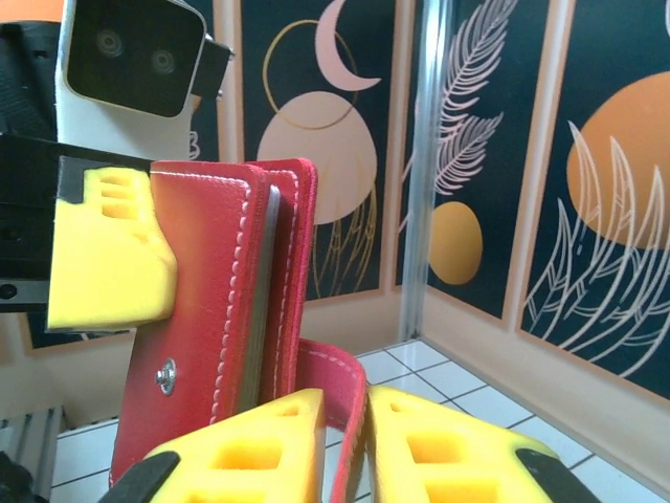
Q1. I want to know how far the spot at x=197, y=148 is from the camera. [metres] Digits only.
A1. 0.684

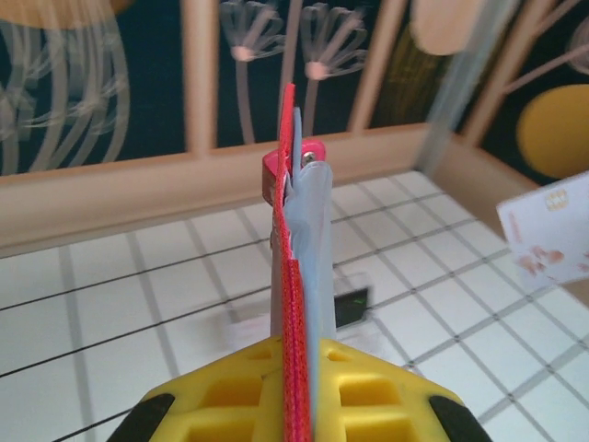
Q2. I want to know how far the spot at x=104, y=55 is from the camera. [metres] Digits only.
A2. 0.480

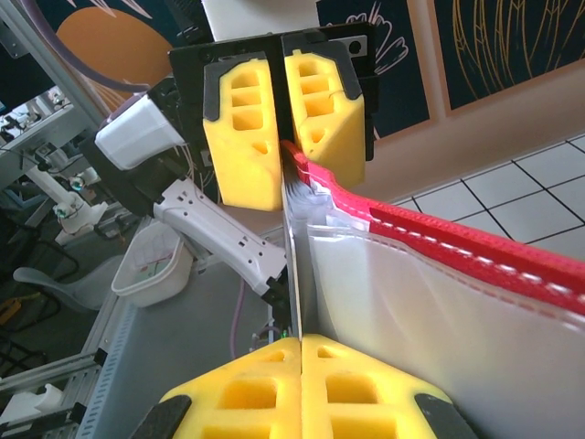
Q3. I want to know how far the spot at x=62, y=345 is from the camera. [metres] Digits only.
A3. 2.279

